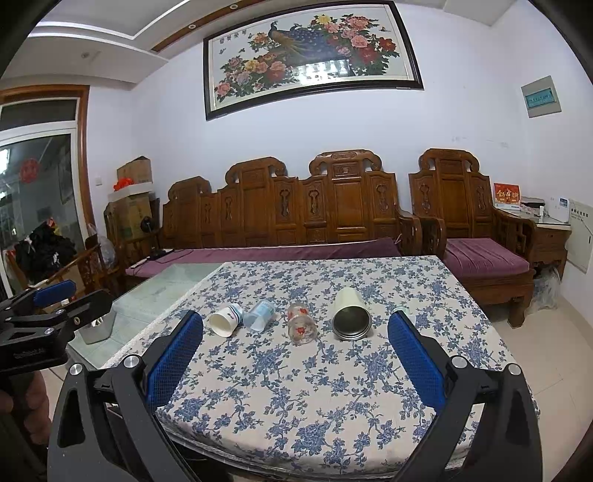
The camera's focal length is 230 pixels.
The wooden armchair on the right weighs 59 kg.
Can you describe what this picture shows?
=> Robot grippers with blue pads reach over a table with a blue floral cloth and several cups lying on it, in a living room with carved wooden seating and a large framed peacock-and-flowers picture on the wall.
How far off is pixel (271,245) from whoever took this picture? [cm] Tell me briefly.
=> Roughly 173.2 cm from the viewpoint.
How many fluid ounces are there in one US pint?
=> 16 fluid ounces
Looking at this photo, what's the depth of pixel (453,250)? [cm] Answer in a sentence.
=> Pixel (453,250) sits about 105.5 cm away.
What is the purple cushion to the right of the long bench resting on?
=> A carved wooden armchair
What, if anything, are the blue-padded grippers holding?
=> Nothing
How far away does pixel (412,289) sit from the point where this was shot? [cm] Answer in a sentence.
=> Pixel (412,289) sits about 64.2 cm away.
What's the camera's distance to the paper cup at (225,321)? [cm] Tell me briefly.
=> Roughly 53.0 cm from the viewpoint.
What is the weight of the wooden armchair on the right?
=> 59 kg
